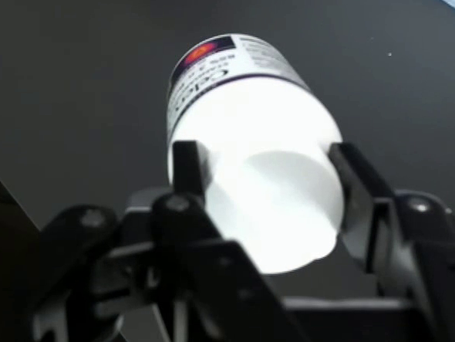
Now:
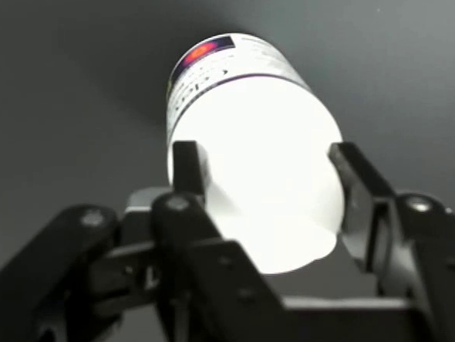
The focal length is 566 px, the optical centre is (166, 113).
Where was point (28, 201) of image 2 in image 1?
[75, 149]
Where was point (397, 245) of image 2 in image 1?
on the gripper
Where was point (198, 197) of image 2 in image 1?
on the gripper
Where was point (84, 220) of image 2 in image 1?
on the gripper
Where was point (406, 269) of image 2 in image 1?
on the gripper
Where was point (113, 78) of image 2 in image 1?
[139, 82]
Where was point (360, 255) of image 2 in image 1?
on the gripper
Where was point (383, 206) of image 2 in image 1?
on the gripper
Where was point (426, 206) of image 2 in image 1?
on the gripper
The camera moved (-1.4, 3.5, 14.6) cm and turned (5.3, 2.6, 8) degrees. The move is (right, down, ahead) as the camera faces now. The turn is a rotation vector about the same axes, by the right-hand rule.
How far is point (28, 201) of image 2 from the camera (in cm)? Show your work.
In image 1: (75, 149)
Lens distortion: small
Without the rotation = (75, 149) rotated by (-5.3, -2.6, -8) degrees = (57, 217)
Parallax in x = 57 − 28 = 29 px
Pixels from centre = 57 − 166 = -109 px
Depth = (focal length × move right − pixels from centre × move ahead) / parallax = (566 × (-1.4) − (-109) × 14.6) / 29 = (-792.4 − (-1591.4)) / 29 = 799 / 29 = 27.6 cm
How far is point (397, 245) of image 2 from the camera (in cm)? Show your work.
In image 1: it moves with the camera, so can't triangulate
Depth ≈ 11.7 cm
